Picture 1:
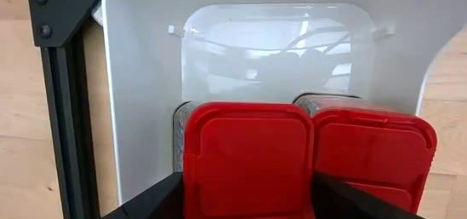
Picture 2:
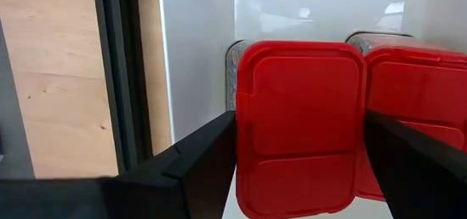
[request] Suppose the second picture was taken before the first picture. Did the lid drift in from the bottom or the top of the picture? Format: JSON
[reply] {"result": "the top"}
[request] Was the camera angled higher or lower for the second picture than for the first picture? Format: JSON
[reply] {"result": "lower"}
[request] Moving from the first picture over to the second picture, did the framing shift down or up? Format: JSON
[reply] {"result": "down"}
